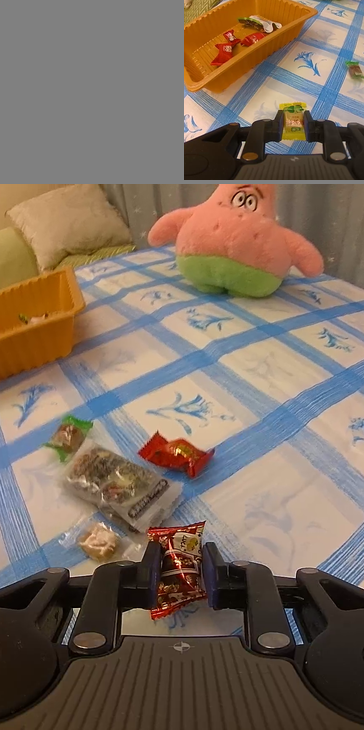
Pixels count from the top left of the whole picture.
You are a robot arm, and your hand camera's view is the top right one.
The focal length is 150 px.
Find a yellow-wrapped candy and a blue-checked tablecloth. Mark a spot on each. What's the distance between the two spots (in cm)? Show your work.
Yellow-wrapped candy: pixel (293, 122), depth ≈ 14.3 cm
Blue-checked tablecloth: pixel (338, 34), depth ≈ 34.0 cm
Gap in the image plane ≈ 18.3 cm
Depth gap = 34.0 − 14.3 = 19.7 cm
Straight-line distance = √(gap in the image plane² + depth gap²) = √(18.3² + 19.7²) = 26.9 cm
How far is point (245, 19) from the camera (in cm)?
33.1
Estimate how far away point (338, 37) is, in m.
0.333
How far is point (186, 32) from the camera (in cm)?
26.5
